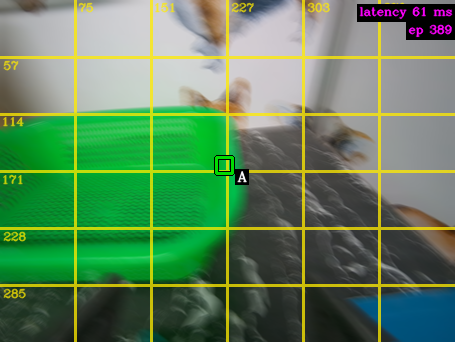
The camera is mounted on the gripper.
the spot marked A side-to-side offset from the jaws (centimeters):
right by 1
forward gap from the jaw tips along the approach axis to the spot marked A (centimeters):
15
